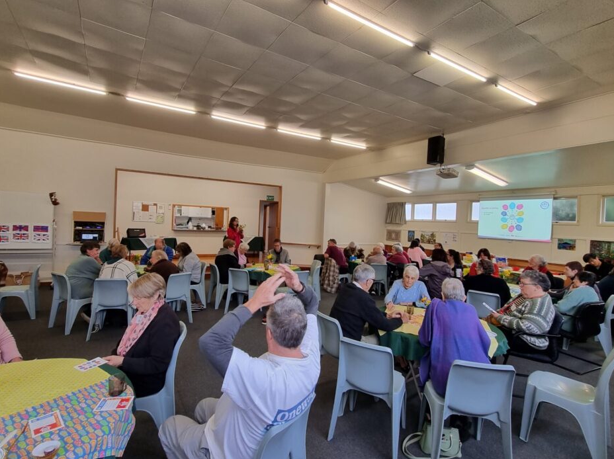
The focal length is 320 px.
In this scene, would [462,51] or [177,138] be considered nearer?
[462,51]

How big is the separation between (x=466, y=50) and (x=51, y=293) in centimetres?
827

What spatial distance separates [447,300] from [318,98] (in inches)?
161

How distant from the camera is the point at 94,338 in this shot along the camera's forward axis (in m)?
4.11

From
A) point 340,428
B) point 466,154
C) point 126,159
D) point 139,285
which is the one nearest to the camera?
point 139,285

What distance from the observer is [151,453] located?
7.08 ft

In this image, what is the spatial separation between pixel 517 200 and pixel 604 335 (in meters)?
4.94

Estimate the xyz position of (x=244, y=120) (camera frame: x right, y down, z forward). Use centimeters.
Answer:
(-129, -226, 653)

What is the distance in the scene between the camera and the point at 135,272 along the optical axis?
419 centimetres

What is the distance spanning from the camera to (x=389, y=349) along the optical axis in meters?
2.09

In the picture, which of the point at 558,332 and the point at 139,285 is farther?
the point at 558,332

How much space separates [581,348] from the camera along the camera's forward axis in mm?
4488

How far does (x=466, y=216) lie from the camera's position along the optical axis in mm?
9565

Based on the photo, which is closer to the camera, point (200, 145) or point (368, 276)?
point (368, 276)

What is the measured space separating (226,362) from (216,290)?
489 cm

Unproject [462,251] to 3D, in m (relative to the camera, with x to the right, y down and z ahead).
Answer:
(4.70, 0.67, 9.59)

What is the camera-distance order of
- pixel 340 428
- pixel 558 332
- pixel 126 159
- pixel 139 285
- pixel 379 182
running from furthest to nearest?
pixel 379 182, pixel 126 159, pixel 558 332, pixel 340 428, pixel 139 285

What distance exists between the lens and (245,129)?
719cm

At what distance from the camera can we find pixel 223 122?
681 cm

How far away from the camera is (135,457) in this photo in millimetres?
2112

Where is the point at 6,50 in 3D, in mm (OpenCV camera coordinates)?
(-3957, -2358, 4162)

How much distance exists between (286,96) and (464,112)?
3.08 meters

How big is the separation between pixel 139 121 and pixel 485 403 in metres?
7.58
